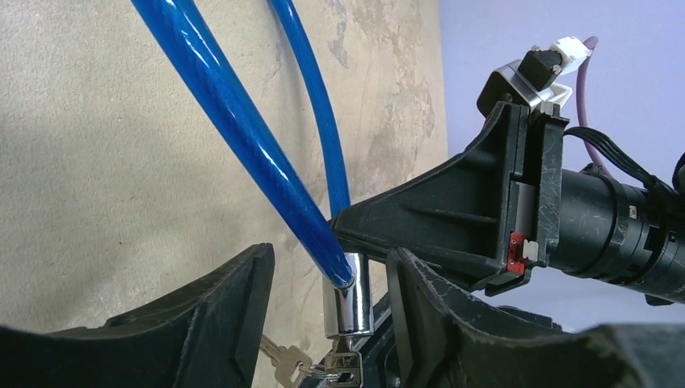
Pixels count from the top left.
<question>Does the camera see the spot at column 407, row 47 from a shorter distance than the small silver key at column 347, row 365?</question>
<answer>Nope</answer>
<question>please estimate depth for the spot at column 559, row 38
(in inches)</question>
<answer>About 21.4 inches</answer>
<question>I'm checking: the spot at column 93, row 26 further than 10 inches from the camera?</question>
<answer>Nope</answer>
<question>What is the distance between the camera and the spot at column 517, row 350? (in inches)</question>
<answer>About 1.6 inches</answer>
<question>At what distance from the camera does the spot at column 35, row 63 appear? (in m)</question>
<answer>About 0.123 meters</answer>
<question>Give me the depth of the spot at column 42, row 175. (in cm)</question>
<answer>About 12.4 centimeters</answer>
